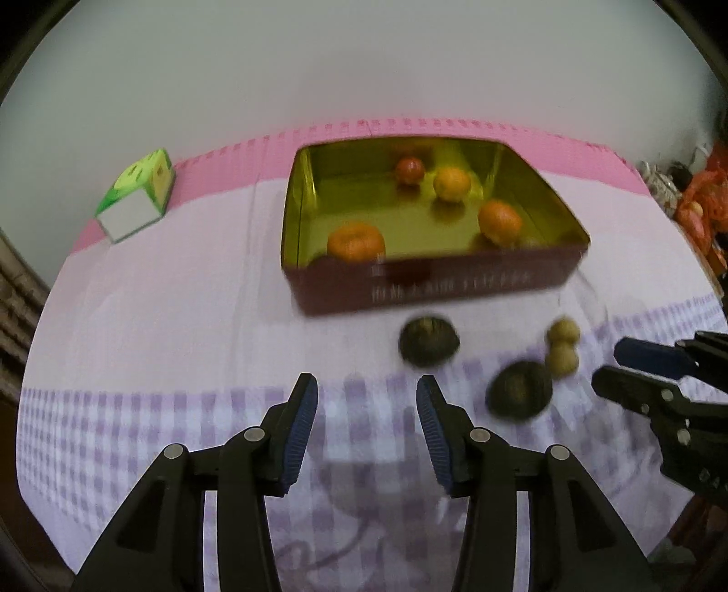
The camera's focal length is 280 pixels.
The distance between the camera and the small red fruit near (409, 169) comes out to 25.7 cm.
Looking at the dark red tin near (436, 291) and the spot at (260, 445), the camera sits closer to the spot at (260, 445).
The camera sees the lilac checked cloth near (136, 410) at a depth of 15.3 cm.
Subtracting the depth of the spot at (334, 405) from that of the spot at (271, 105) gives 17.6 cm.
In the depth comparison of the spot at (370, 211) and the spot at (375, 543), the closer one is the spot at (375, 543).
The vector from the dark red tin near (436, 291) to the spot at (375, 543) has a length of 16.3 cm.
For the spot at (340, 528) versus the spot at (451, 271), the deeper object is the spot at (451, 271).
The Euclidean distance from the small red fruit near (409, 169) to the lilac checked cloth near (136, 410) measures 33.1 cm.
